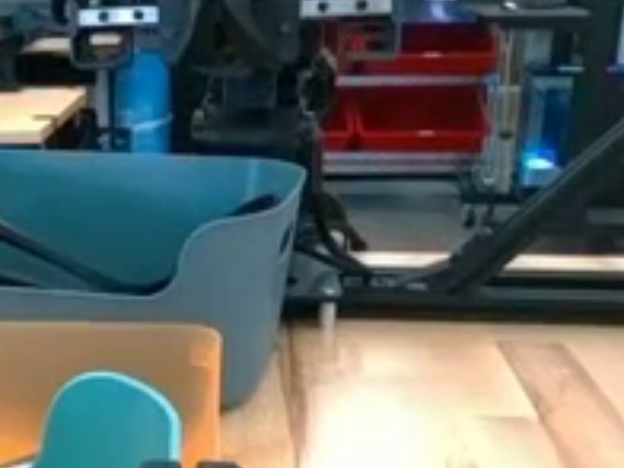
Q: How far away does point (x=444, y=97) sit from the point where this was shot? (Unit: centimeters)
A: Close to 390.1 cm.
Q: Along the viewing direction, how far away is point (x=4, y=272)? (Unit: centimeters)
A: 55.0 cm, roughly.
Q: Tell me how far into the scene point (x=421, y=163) sits, measured from the camera. (Unit: centimeters)
A: It's 383.7 cm away.
Q: need distance point (x=421, y=163) to point (x=444, y=97)
(Unit: centimeters)
A: The distance is about 25.9 cm.
Q: What's the camera depth reading for point (x=39, y=339)? (Unit: centimeters)
A: That's 50.5 cm.
Q: Along the viewing direction, how far away is point (x=202, y=144)? (Unit: centimeters)
A: Around 72.3 cm.
